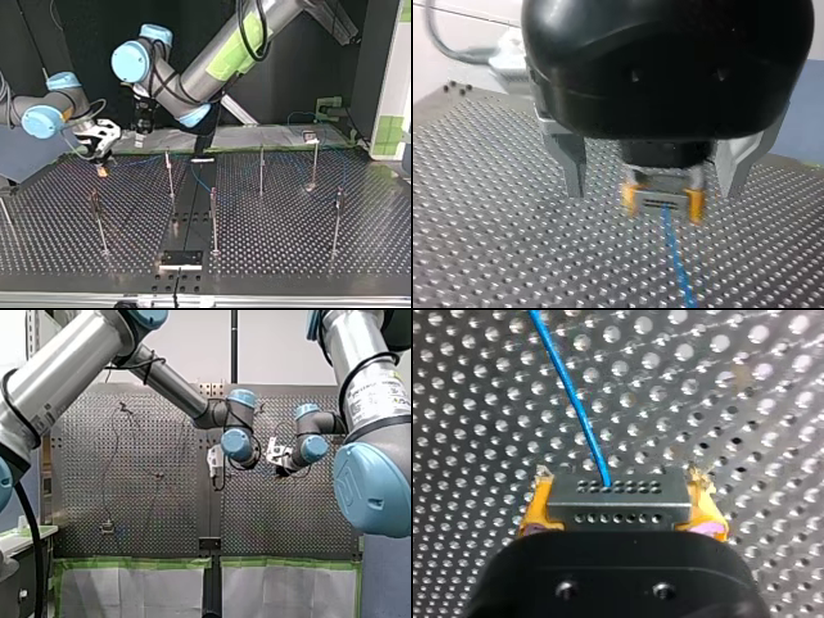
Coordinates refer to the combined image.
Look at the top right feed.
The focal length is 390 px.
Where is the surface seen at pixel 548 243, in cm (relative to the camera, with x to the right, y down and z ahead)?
(-7.6, 9.7, 42.5)

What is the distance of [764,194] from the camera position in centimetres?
62.7

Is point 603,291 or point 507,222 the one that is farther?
point 507,222

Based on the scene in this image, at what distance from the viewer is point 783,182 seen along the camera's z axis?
26.72 inches

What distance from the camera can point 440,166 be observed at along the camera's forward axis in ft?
1.68

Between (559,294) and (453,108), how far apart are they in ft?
1.41

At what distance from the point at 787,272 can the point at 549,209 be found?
0.30m

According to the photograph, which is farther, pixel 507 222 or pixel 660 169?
pixel 507 222

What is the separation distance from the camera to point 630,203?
31.6 centimetres

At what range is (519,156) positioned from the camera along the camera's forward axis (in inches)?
22.44

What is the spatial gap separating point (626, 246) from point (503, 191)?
0.17m

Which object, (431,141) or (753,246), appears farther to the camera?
(431,141)

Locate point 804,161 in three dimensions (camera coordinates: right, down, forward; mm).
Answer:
(372, 14, 785)

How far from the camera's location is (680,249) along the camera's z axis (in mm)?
462

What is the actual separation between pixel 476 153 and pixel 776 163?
541mm

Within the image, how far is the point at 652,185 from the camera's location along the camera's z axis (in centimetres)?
31.0

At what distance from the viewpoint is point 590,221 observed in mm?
475
